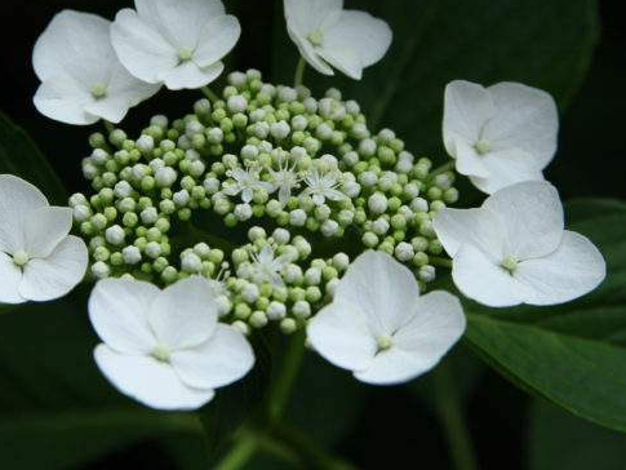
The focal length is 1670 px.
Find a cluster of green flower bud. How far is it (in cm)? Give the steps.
Pixel: (260, 190)
Endpoints: (70, 202), (453, 198)
Span in pixels = √((453 - 70)² + (202 - 198)²) = 383 px
True span ≈ 7.0 cm
Depth = focal length · true span / span in pixels = 1670 · 7.0 / 383 = 30.5 cm
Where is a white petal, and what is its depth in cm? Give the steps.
Pixel: (149, 381)
Endpoints: (94, 355), (203, 404)
Span in pixels = √((203 - 94)² + (404 - 355)²) = 120 px
True span ≈ 2.0 cm
Depth = focal length · true span / span in pixels = 1670 · 2.0 / 120 = 27.8 cm
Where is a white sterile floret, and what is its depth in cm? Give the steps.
Pixel: (519, 249)
Endpoints: (435, 229), (605, 270)
Span in pixels = √((605 - 435)² + (270 - 229)²) = 175 px
True span ≈ 3.1 cm
Depth = focal length · true span / span in pixels = 1670 · 3.1 / 175 = 29.6 cm
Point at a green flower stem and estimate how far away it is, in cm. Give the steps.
Pixel: (287, 376)
Endpoints: (271, 420), (301, 332)
Span in pixels = √((301 - 271)² + (420 - 332)²) = 93 px
True span ≈ 2.0 cm
Depth = focal length · true span / span in pixels = 1670 · 2.0 / 93 = 35.9 cm
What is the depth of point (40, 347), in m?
0.439
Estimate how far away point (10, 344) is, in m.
0.441
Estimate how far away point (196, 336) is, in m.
0.279
